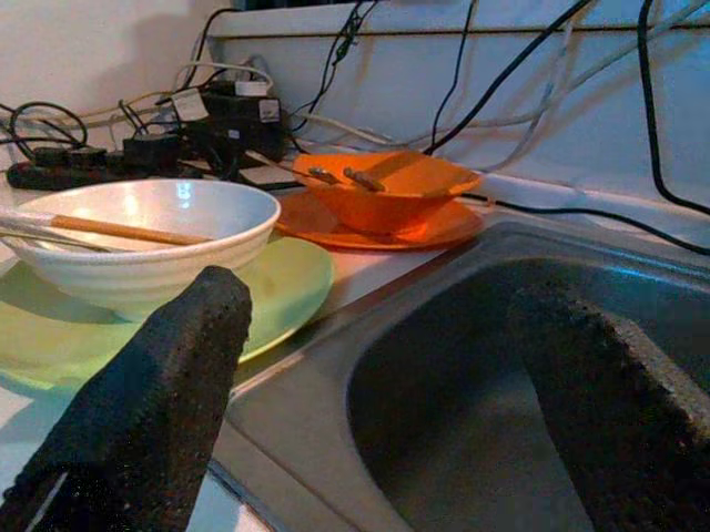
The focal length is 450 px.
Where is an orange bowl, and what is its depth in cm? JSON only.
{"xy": [419, 183], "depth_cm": 49.2}
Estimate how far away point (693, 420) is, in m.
0.058
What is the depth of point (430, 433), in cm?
38.5
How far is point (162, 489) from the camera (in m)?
0.063
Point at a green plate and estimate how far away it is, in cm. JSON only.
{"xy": [60, 338], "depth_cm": 25.2}
